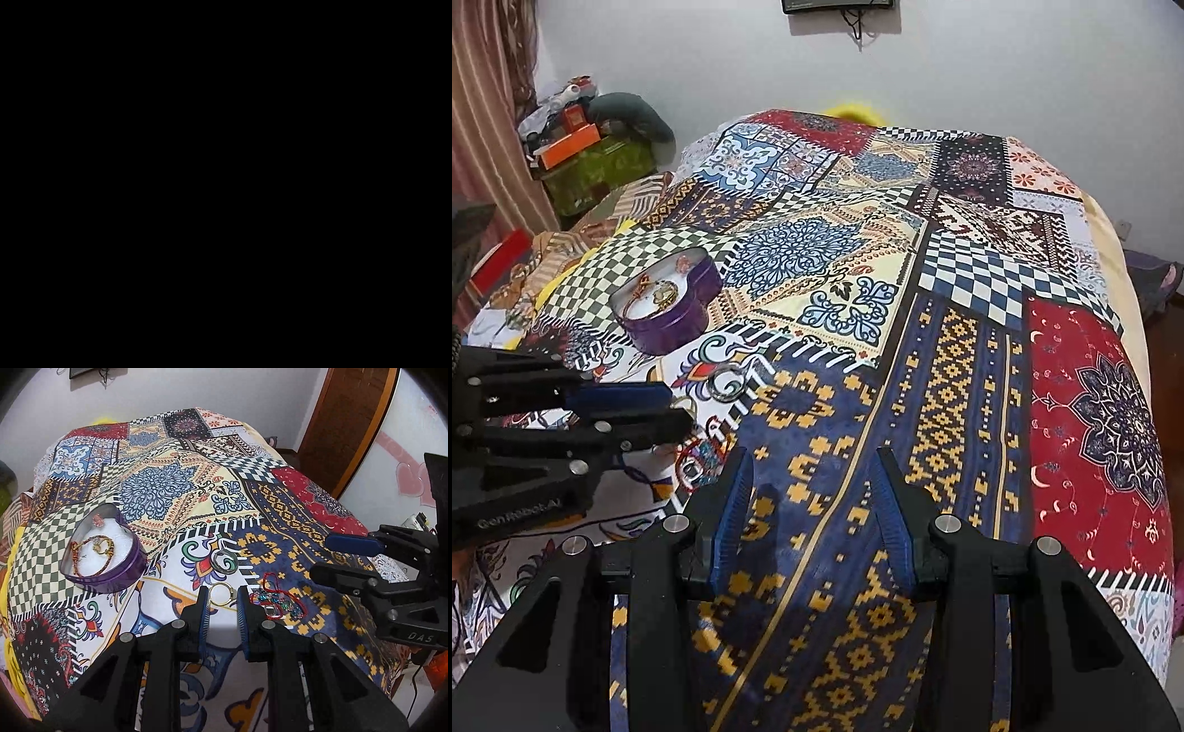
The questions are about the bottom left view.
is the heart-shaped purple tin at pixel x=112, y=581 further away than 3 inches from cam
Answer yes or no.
Yes.
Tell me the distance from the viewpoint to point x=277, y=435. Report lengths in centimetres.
159.2 centimetres.
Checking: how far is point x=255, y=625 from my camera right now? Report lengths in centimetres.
8.1 centimetres.
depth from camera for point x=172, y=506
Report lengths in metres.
0.198 metres.
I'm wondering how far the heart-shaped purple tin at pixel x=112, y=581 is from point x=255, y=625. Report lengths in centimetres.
13.1 centimetres.
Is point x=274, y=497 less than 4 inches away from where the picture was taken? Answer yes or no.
No.
